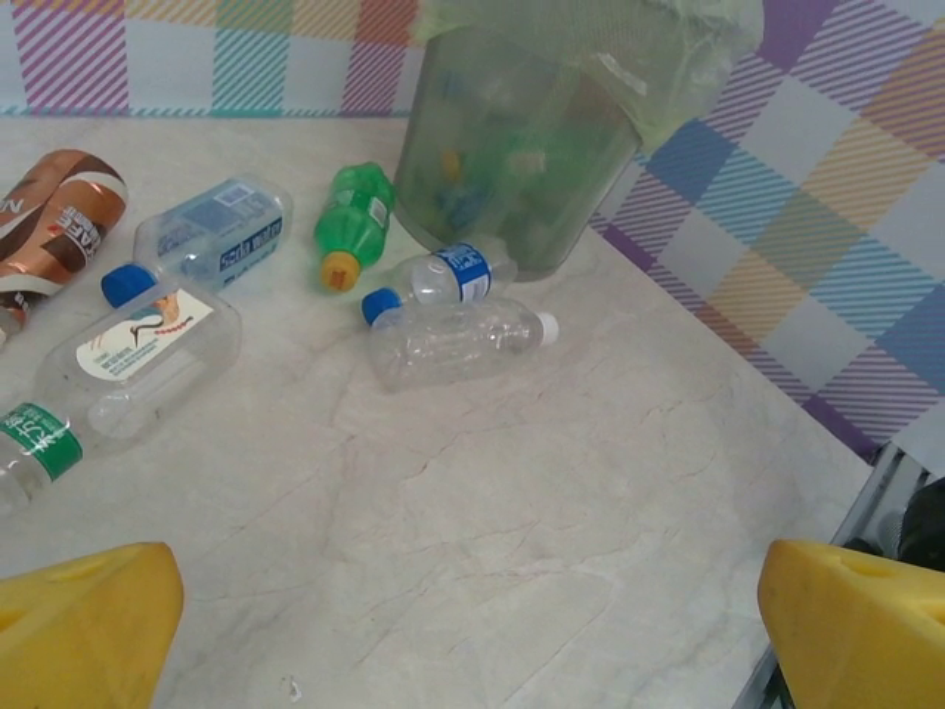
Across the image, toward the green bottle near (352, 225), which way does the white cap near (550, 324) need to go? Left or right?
left
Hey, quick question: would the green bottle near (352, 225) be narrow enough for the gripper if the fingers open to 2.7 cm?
No.
